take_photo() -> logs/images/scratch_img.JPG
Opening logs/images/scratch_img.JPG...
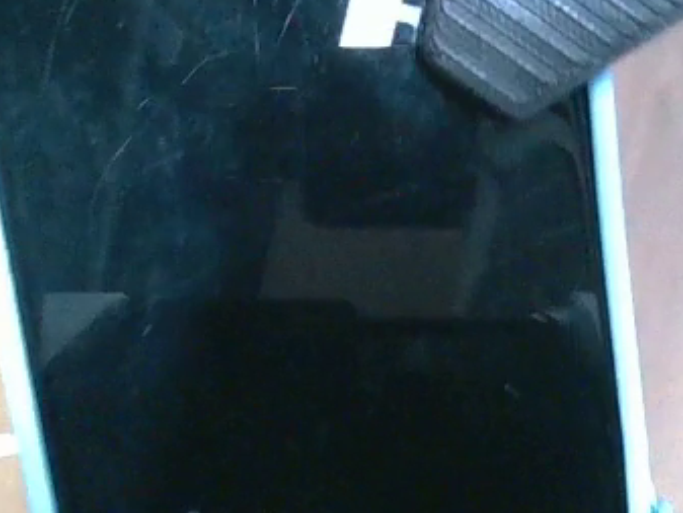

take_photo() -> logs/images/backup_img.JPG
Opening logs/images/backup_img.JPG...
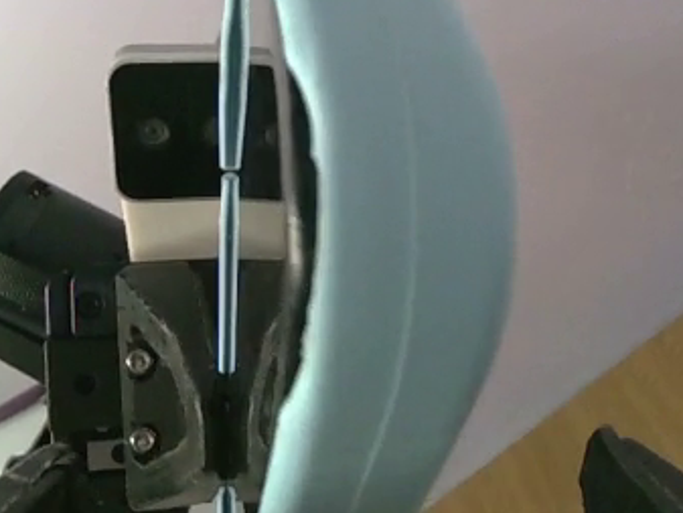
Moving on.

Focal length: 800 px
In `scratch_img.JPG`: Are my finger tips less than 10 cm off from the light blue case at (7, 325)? yes
